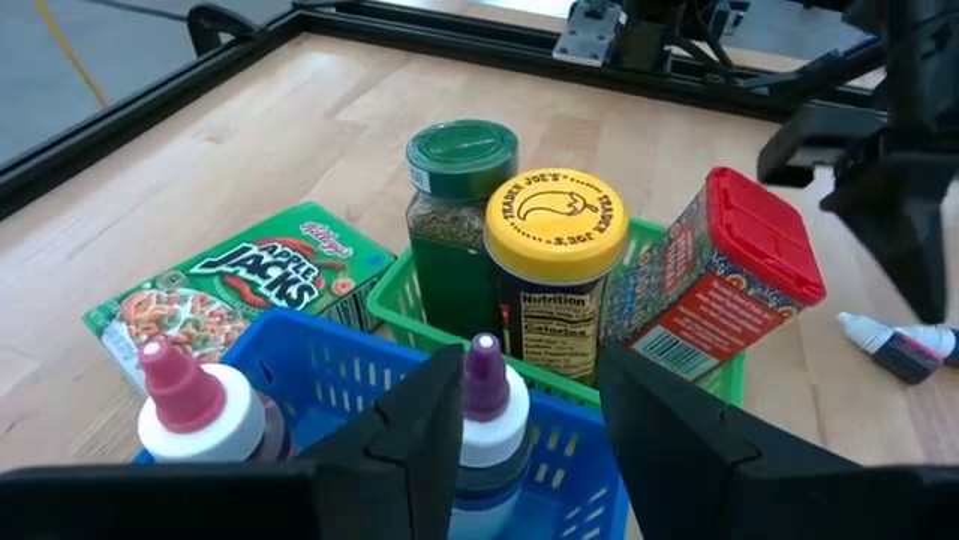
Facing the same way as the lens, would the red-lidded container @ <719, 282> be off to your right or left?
right
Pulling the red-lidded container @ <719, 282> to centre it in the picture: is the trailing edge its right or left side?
right
